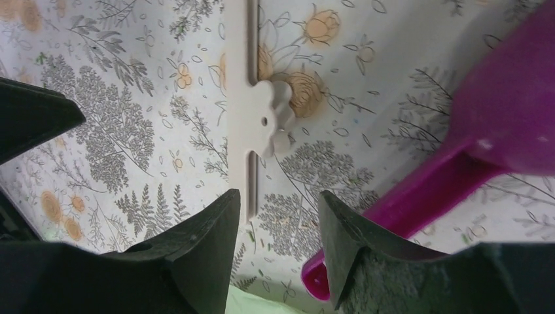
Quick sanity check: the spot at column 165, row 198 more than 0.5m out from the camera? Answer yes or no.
No.
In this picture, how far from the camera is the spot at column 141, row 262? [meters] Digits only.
0.046
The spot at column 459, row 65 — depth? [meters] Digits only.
0.135
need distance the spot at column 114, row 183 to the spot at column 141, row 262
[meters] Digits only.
0.258
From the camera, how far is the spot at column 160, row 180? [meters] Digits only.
0.239
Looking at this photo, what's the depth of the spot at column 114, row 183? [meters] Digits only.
0.266
